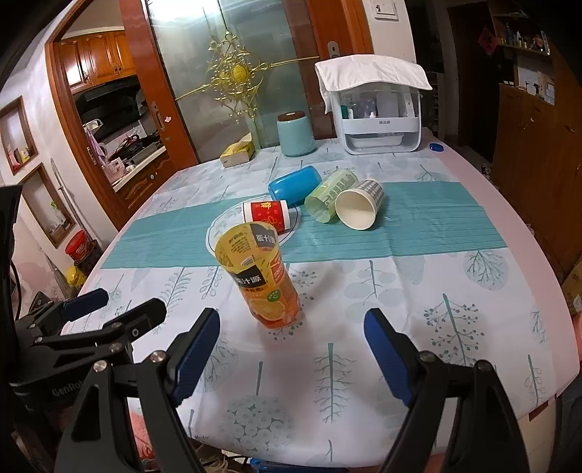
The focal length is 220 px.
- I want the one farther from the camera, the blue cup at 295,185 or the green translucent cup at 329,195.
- The blue cup is the farther one.
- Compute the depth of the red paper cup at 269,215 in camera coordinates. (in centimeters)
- The depth is 36.5 cm.
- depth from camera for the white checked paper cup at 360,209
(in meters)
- The white checked paper cup at 360,209 sits about 0.351 m away.
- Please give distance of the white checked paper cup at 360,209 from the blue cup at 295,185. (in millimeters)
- Close to 142 mm.
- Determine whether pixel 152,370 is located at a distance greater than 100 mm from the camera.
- No.
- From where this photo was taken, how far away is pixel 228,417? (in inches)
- Somewhere near 7.6 in.
